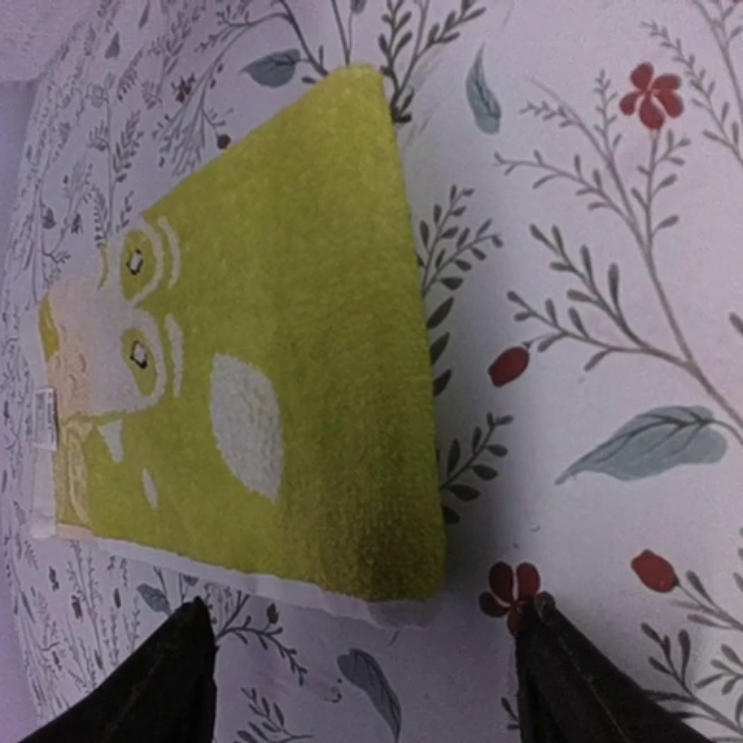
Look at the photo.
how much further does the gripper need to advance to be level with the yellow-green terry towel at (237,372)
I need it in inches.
2.3 in.
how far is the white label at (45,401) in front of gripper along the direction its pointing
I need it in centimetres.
14.2 cm.
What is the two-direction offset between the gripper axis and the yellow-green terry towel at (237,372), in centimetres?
Left: 3.4 cm / up: 2.7 cm.
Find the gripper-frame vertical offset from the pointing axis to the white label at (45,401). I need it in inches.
Down: 1.2 in.
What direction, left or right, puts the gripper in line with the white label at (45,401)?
Left.
